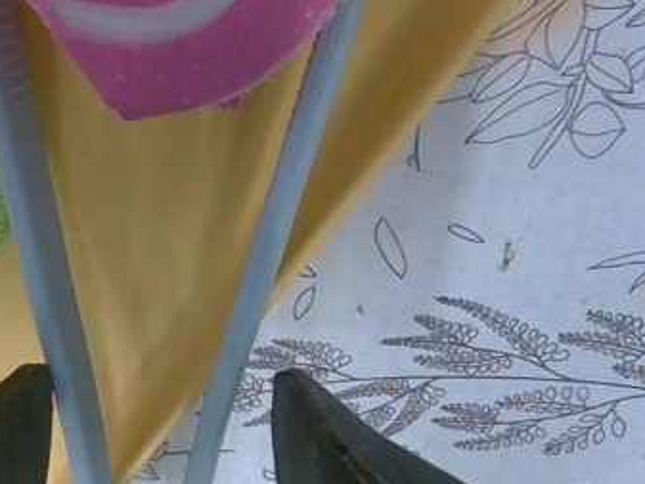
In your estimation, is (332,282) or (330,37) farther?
(332,282)

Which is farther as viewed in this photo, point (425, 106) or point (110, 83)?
point (425, 106)

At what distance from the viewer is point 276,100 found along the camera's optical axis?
145 mm

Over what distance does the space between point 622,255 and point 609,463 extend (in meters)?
0.049

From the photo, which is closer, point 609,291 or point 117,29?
point 117,29

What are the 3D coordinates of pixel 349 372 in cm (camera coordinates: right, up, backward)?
(0.5, -2.7, -17.2)

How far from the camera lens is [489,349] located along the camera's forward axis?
0.172m

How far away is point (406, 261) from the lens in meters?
0.162

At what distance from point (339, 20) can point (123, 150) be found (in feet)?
0.144

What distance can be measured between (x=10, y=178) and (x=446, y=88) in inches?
3.00

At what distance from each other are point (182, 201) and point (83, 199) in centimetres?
1.8

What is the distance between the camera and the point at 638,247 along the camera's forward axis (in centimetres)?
16.5

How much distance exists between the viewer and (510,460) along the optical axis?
0.183 m

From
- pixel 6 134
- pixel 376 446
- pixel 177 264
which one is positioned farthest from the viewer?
pixel 177 264

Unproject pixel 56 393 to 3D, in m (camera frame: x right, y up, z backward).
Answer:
(-0.049, -0.028, -0.147)

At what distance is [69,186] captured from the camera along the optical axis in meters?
0.147

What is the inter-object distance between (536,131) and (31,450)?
0.331 ft

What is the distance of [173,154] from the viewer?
147 millimetres

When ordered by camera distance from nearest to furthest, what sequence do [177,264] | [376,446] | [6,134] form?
1. [376,446]
2. [6,134]
3. [177,264]

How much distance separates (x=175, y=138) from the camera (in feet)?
0.479

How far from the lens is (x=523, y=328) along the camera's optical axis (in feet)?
0.558

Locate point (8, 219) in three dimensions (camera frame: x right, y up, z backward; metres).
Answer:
(-0.056, 0.004, -0.141)

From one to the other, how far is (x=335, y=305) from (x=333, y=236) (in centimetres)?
1.5
